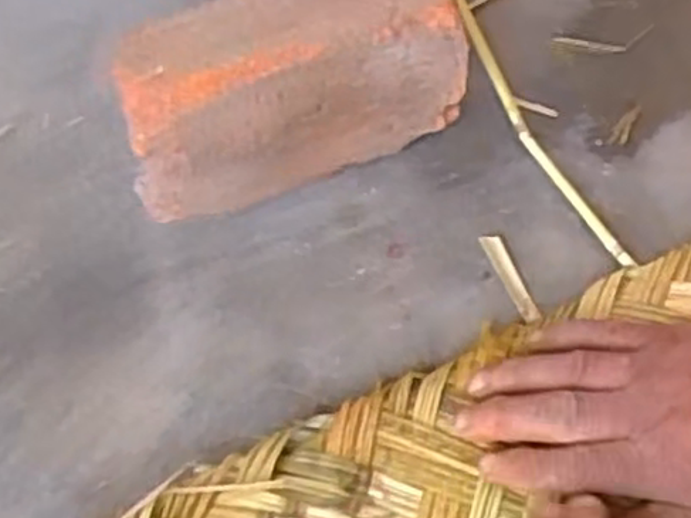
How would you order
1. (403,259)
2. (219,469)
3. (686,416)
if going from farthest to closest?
(403,259) → (219,469) → (686,416)

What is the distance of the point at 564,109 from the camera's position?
1.717ft

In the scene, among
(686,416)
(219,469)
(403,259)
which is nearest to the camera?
(686,416)

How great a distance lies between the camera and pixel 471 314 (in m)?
0.47

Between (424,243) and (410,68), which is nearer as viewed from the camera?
(410,68)

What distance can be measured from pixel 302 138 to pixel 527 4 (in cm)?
17.6

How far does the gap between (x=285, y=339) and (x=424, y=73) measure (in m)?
0.14

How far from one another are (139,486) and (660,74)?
34.8 centimetres

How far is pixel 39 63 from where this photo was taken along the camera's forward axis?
0.54 meters

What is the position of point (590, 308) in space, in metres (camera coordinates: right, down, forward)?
(0.119, 0.024, 0.457)

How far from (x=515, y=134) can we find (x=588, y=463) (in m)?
0.19

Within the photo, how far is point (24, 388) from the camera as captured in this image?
0.47 meters

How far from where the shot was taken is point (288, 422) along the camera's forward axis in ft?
1.49

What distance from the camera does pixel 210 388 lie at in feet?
1.52

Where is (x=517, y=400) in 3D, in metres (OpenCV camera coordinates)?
(0.075, 0.062, 0.418)

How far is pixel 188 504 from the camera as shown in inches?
16.76

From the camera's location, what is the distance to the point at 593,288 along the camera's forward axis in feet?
1.53

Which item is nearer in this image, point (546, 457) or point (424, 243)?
point (546, 457)

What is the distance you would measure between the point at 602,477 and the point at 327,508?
0.385 feet

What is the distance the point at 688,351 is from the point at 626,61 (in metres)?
0.20

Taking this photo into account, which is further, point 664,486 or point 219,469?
point 219,469

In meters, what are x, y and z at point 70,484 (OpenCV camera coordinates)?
(-0.123, 0.101, 0.450)

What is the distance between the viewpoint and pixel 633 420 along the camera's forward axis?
394 mm
